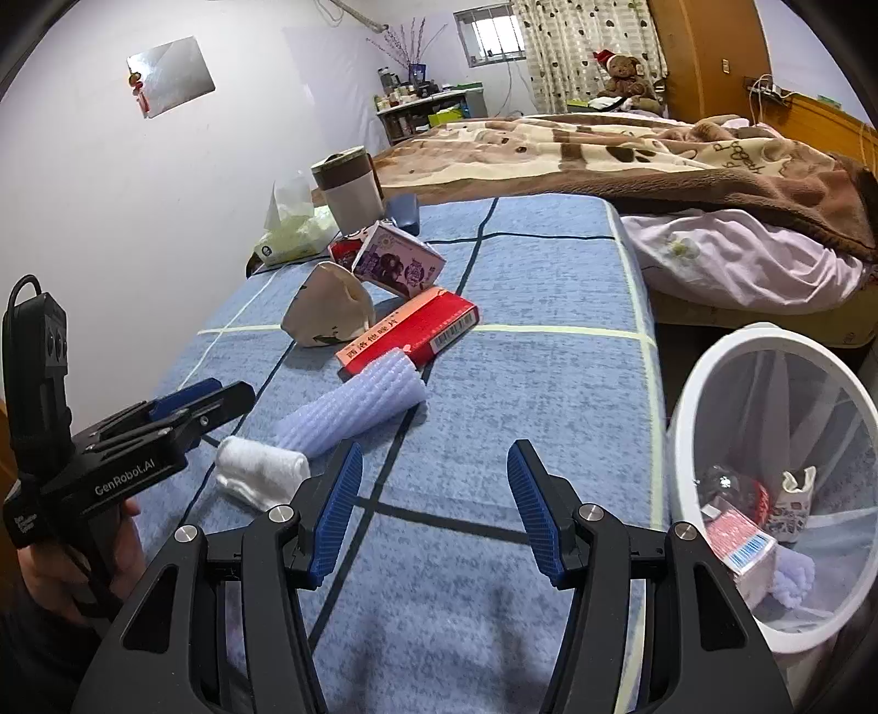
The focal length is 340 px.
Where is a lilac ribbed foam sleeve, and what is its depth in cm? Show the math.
Position in the image: (388, 385)
Endpoints: (336, 388), (360, 432)
Span in the image = sqrt((360 - 336)^2 + (432 - 388)^2) = 50 px
Real span: about 3.4 cm
Depth = focal length * real span / span in the image = 340 * 3.4 / 50 = 23.1 cm
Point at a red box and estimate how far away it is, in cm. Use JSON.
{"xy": [437, 316], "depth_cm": 26.9}
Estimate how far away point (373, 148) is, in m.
2.063
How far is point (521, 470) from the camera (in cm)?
10.0
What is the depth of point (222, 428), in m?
0.276
